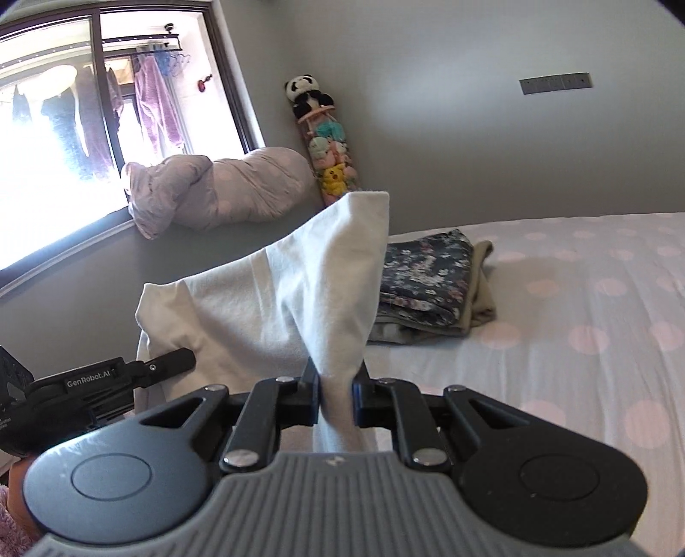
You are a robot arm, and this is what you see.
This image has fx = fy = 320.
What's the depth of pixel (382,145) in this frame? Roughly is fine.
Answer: Roughly 1.80 m.
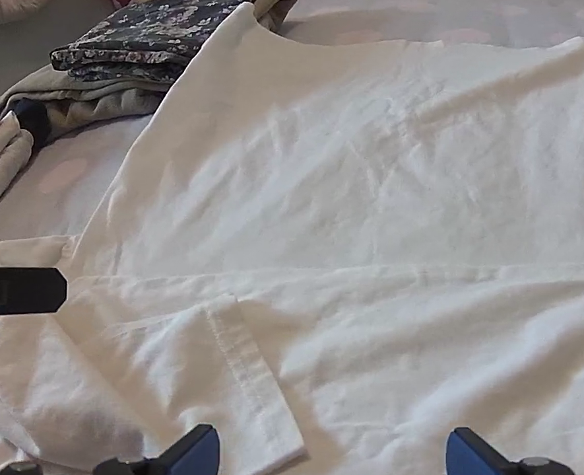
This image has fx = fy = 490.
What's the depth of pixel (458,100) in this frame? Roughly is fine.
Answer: Roughly 0.45 m.
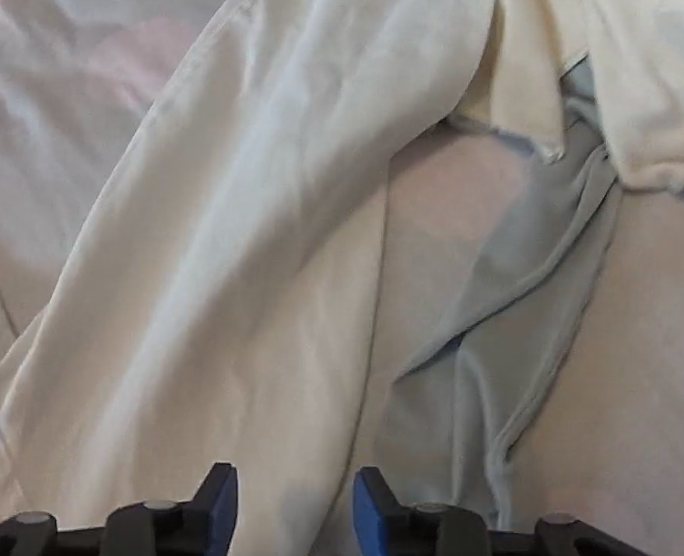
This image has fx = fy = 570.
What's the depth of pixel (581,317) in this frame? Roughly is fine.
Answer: Roughly 0.24 m.
